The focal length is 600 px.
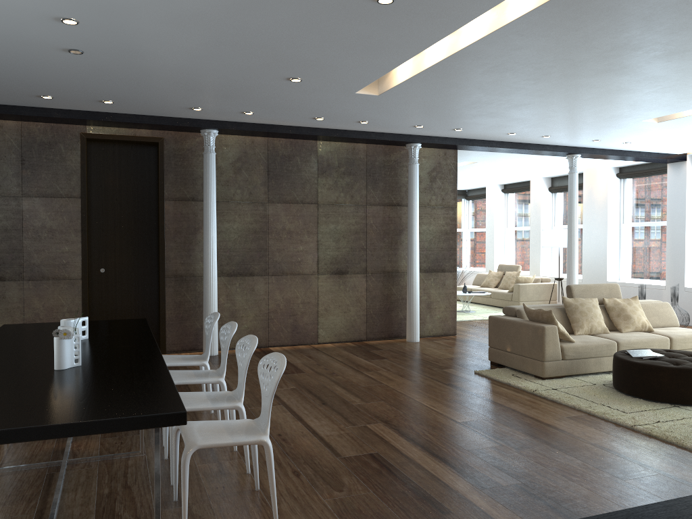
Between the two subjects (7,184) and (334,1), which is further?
(7,184)

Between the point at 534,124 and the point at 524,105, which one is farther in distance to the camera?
the point at 534,124

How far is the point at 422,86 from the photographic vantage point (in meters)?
5.90

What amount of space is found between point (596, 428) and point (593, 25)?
3025 mm

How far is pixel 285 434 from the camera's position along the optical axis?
4550 millimetres

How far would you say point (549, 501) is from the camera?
3365 millimetres

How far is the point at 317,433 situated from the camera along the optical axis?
457cm

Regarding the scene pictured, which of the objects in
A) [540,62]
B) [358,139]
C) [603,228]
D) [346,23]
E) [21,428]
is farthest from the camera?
[603,228]

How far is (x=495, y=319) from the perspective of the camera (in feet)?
23.0

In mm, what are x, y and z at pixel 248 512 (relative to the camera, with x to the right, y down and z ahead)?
(-526, 1363, 3228)

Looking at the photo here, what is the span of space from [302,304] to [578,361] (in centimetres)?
375

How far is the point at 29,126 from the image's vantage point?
23.5 feet

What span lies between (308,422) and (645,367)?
3.10m

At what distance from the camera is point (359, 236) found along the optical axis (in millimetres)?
8764

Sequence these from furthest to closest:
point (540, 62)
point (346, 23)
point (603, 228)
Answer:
point (603, 228), point (540, 62), point (346, 23)

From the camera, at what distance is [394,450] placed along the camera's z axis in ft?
13.8

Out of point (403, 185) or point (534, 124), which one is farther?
point (403, 185)

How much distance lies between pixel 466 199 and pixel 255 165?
1051cm

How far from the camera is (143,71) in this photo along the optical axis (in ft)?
17.7

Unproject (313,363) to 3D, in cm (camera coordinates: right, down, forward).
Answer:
(-40, 125, 724)

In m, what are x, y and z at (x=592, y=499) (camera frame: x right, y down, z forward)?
(1.40, 1.36, 3.39)

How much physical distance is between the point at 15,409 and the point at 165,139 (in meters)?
5.67

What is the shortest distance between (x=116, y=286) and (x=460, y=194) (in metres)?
11.8
